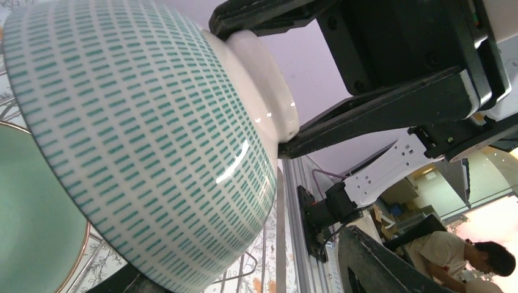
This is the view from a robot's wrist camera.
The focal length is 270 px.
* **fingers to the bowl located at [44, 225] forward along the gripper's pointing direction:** 72 mm.
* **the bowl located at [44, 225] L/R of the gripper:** Left.
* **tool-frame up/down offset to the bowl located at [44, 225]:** 59 mm down.
